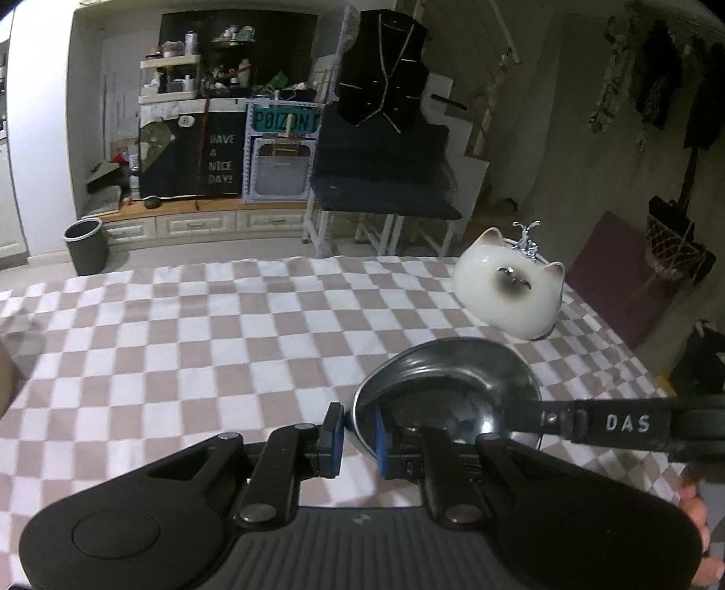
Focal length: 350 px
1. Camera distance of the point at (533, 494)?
0.2 ft.
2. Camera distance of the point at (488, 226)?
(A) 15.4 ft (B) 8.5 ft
(B)
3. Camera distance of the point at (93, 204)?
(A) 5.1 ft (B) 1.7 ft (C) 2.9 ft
(A)
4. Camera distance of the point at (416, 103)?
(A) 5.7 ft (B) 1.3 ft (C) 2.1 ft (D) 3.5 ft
(A)
